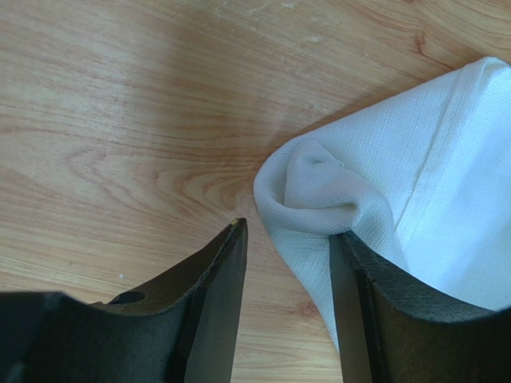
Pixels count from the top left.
Q: Would you need to slide right to line up with the white napkin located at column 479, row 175? Answer yes or no.
A: Yes.
